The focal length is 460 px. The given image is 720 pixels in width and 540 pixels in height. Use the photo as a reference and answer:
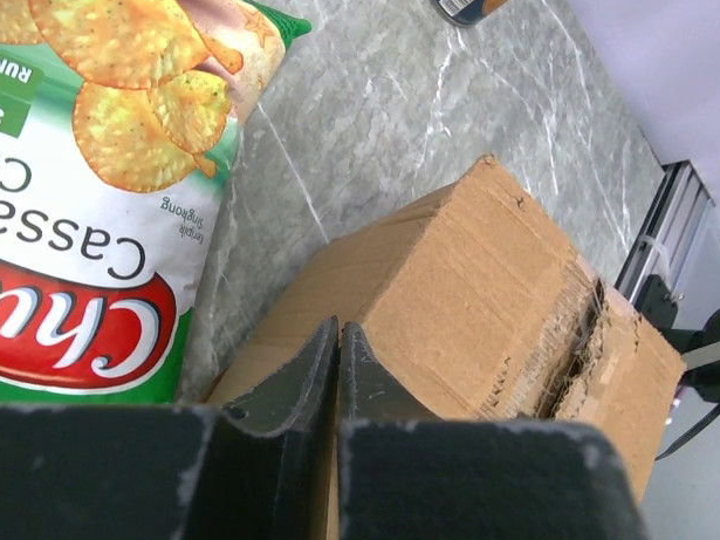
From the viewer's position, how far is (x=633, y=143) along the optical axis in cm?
57.1

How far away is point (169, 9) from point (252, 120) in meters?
0.110

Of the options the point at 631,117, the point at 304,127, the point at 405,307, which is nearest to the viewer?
the point at 405,307

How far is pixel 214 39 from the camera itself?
0.740 ft

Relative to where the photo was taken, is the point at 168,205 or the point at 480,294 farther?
the point at 168,205

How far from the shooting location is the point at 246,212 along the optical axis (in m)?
0.312

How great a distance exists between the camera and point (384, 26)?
1.248 feet

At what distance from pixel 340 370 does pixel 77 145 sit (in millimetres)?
160

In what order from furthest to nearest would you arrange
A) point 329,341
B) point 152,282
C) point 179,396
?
point 179,396
point 152,282
point 329,341

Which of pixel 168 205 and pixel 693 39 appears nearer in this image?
pixel 168 205

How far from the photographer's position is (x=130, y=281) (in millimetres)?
204

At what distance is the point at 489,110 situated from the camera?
439 millimetres

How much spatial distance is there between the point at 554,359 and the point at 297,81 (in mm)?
262

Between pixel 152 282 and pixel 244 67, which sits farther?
pixel 244 67

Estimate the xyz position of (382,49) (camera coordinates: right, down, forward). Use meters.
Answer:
(0.018, -0.182, 0.378)

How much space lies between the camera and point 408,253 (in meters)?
0.162

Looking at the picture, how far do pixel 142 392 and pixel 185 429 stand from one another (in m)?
0.210

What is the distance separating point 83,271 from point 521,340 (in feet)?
0.604

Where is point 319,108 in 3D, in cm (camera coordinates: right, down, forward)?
(-3.1, -12.1, 34.5)

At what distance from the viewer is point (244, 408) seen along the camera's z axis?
0.253 ft

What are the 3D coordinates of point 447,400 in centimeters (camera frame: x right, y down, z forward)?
(3.1, 4.6, 16.3)

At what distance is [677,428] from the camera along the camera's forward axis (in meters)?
0.577

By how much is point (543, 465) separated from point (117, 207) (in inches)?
8.21
